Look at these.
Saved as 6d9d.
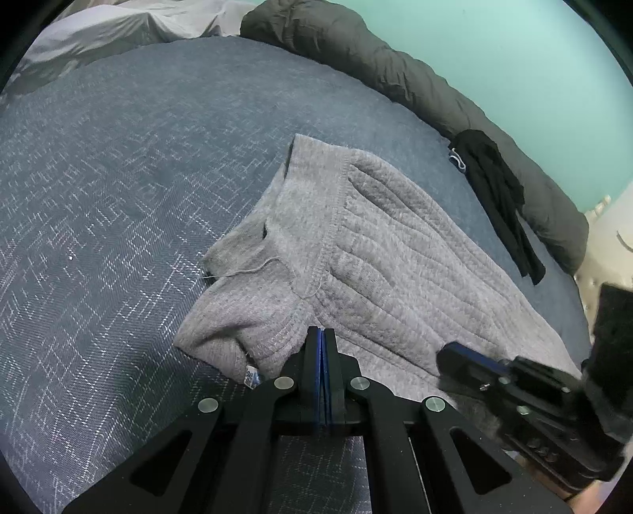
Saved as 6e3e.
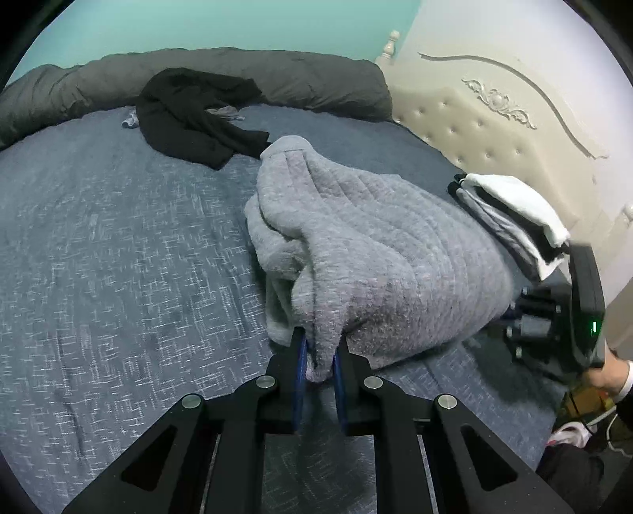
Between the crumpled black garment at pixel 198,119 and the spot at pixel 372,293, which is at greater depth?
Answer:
I think the crumpled black garment at pixel 198,119.
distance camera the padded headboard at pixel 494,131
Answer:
That's 26.1 in.
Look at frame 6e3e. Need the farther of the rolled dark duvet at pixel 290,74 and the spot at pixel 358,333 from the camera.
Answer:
The rolled dark duvet at pixel 290,74.
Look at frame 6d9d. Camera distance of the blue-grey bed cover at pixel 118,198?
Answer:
Close to 4.5 in.
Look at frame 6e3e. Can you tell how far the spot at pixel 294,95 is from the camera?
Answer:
The depth is 28.3 in.
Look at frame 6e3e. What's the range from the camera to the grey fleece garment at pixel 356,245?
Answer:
The depth is 4.7 in.
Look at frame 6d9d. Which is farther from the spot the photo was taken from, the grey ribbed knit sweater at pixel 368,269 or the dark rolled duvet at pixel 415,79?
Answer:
The dark rolled duvet is the more distant one.
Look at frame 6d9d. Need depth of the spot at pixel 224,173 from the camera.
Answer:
6.4 in or so.
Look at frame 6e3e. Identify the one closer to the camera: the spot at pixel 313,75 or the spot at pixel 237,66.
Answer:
That's the spot at pixel 237,66.
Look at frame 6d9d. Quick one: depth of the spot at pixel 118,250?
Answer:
Roughly 4.0 in.
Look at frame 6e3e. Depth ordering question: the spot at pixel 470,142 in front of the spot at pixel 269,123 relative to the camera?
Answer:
Nope
